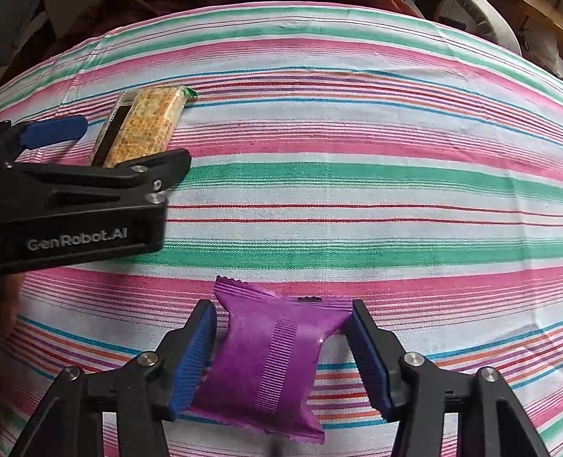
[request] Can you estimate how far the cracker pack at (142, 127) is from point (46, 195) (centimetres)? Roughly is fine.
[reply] 9 cm
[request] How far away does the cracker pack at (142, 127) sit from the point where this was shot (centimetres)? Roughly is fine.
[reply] 14 cm
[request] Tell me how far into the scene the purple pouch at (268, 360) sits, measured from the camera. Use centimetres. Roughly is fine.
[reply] 9 cm
